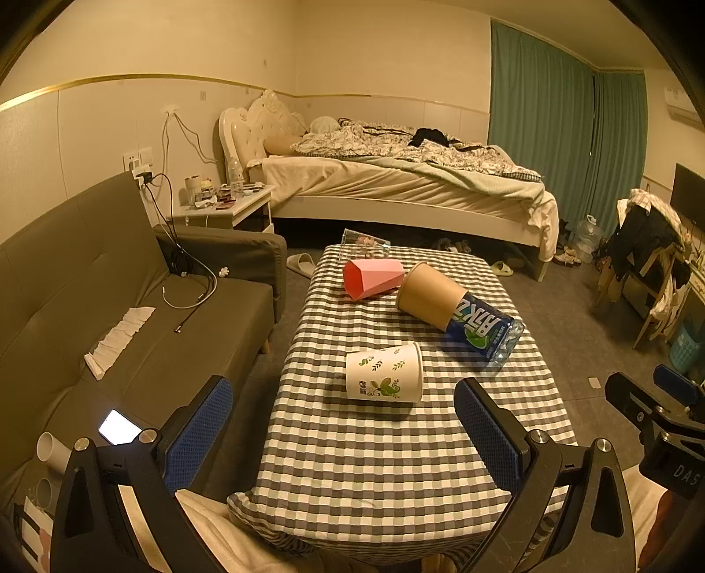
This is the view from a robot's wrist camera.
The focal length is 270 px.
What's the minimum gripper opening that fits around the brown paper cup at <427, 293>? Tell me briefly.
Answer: About 9 centimeters.
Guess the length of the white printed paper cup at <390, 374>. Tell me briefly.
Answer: 8 centimeters.
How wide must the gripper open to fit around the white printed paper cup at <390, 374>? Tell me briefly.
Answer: 6 centimeters
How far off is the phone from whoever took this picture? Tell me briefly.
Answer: 40 centimeters.
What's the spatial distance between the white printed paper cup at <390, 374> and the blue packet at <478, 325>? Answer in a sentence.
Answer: It's about 16 centimeters.
